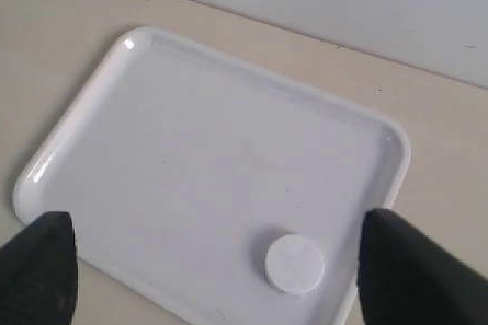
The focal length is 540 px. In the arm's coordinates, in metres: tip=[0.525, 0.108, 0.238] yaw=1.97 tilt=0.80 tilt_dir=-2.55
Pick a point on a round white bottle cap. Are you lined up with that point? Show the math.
Round white bottle cap: pixel (294, 257)
Spot straight below the gripper: (283, 314)
Error right in the image ~ 0.010 m
Error up in the image ~ 0.036 m
Image right, in the arm's axes = (cos(yaw), sin(yaw)) = (cos(1.97), sin(1.97)) = (-0.389, 0.921)
Image up, in the arm's axes = (-sin(yaw), cos(yaw)) = (-0.921, -0.389)
Move = error right * image right + error up * image up = 0.010 * (-0.389, 0.921) + 0.036 * (-0.921, -0.389) = (-0.037, -0.005) m
Goal = tip + move = (0.525, 0.108) + (-0.037, -0.005) = (0.488, 0.103) m
Length of the move = sqrt((-0.037)**2 + (-0.005)**2) = 0.037 m
Lined up (within 0.02 m)? 0.037 >= 0.02, so no
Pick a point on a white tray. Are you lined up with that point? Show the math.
White tray: pixel (189, 154)
Spot straight below the gripper: (283, 314)
Error right in the image ~ -0.069 m
Error up in the image ~ 0.117 m
Image right, in the arm's axes = (cos(yaw), sin(yaw)) = (cos(1.97), sin(1.97)) = (-0.389, 0.921)
Image up, in the arm's axes = (-sin(yaw), cos(yaw)) = (-0.921, -0.389)
Move = error right * image right + error up * image up = -0.069 * (-0.389, 0.921) + 0.117 * (-0.921, -0.389) = (-0.081, -0.109) m
Goal = tip + move = (0.525, 0.108) + (-0.081, -0.109) = (0.444, -0.001) m
Length of the move = sqrt((-0.081)**2 + (-0.109)**2) = 0.136 m
Lined up (within 0.02 m)? 0.136 >= 0.02, so no
